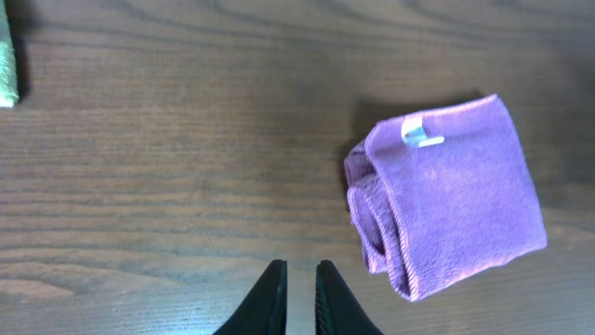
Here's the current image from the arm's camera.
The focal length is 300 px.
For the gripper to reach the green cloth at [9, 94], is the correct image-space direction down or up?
up

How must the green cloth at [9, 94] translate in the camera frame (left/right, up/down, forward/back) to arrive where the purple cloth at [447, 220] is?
32.2 centimetres to the right, 9.2 centimetres down, 1.1 centimetres back

